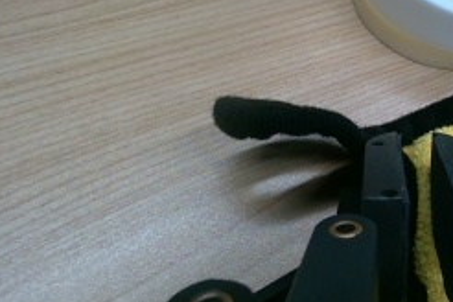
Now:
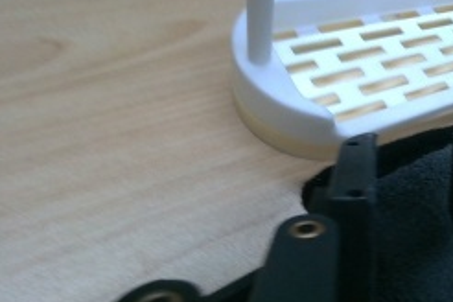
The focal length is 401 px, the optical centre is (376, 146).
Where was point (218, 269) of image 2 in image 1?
hidden
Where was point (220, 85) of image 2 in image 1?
[340, 0]
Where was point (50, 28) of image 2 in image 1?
out of view
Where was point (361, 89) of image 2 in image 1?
out of view
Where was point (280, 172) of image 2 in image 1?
[417, 79]
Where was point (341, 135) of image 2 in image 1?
out of view
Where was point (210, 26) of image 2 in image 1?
out of view
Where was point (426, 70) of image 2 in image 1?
out of view
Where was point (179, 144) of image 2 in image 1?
[321, 53]
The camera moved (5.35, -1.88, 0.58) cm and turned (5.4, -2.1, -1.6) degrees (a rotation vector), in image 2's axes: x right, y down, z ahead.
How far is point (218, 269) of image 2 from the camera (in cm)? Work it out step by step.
Match in image 1: hidden, so can't triangulate
Depth by eye ~ 11.4 cm
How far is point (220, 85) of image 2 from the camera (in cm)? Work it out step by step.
Match in image 1: (340, 0)
Lens distortion: small
Corrected for the turn = (340, 0) rotated by (-5.4, 2.1, 1.6) degrees = (359, 41)
Parallax in x = 359 - 220 = 139 px
Pixels from centre = 359 - 376 = -17 px
Depth = (focal length * move right - pixels from centre * move ahead) / parallax = (401 * 5.35 - (-17) * 0.58) / 139 = (2145.35 - (-9.86)) / 139 = 2155.21 / 139 = 15.5 cm
